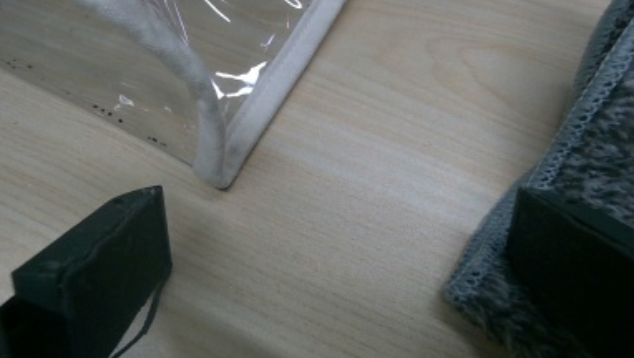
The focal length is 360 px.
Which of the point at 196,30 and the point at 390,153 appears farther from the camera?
the point at 196,30

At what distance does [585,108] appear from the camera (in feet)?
0.325

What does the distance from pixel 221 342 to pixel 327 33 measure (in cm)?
11.4

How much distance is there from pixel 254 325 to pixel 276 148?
0.053 meters

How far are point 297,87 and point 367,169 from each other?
0.040 metres

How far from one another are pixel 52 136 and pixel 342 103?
0.318 feet

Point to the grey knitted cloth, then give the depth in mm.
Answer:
(609, 151), 95 mm

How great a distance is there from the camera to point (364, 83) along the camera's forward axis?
12.9cm

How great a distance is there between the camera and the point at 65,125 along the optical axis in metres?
0.117

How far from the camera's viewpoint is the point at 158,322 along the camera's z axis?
91 millimetres

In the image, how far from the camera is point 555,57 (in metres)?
0.139

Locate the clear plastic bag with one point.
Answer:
(160, 52)

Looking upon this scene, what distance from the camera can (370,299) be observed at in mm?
96

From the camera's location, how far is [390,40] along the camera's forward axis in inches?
5.51

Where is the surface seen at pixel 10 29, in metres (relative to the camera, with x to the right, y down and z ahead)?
(-0.120, -0.059, 0.136)

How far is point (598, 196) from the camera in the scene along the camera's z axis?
0.091 metres

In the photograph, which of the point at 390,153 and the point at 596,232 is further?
the point at 390,153

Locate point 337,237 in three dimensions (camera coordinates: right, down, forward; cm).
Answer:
(0.6, 1.7, 10.3)

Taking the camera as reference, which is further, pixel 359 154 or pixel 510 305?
pixel 359 154
